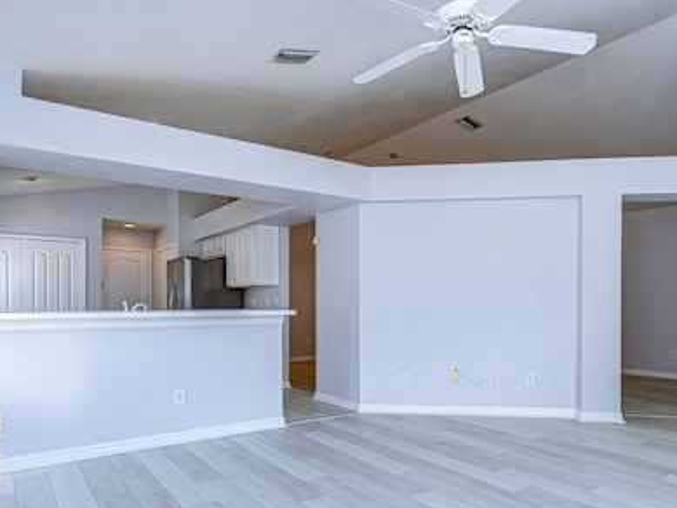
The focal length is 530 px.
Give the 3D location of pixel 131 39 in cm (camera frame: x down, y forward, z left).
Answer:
(-133, 341, 129)

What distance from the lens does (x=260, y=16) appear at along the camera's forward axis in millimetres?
3358

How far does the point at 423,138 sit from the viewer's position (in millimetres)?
7255

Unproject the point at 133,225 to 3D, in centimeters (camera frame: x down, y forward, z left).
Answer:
(-41, 794, 304)

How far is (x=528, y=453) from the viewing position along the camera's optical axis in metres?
3.63

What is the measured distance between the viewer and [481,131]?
6915mm

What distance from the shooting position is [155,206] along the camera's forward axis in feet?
25.8

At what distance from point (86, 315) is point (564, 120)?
18.6ft

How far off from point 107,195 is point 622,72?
6459 mm

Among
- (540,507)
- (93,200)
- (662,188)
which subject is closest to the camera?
(540,507)

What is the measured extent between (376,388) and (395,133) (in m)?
3.51

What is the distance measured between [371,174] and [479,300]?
5.19 ft

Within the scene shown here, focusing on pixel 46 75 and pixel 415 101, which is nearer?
pixel 46 75

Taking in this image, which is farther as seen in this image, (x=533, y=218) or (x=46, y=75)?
(x=533, y=218)

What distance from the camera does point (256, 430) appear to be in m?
4.31

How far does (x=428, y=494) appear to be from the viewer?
286 centimetres

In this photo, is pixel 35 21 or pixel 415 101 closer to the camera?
pixel 35 21

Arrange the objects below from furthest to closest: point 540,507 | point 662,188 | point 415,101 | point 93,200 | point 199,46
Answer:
1. point 93,200
2. point 415,101
3. point 662,188
4. point 199,46
5. point 540,507

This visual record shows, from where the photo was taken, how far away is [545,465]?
132 inches

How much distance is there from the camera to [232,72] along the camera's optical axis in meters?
4.13

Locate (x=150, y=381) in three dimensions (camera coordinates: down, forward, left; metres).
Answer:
(0.96, 3.92, 1.40)

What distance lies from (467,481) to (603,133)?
5138mm

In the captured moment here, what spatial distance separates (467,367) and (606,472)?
1814 millimetres
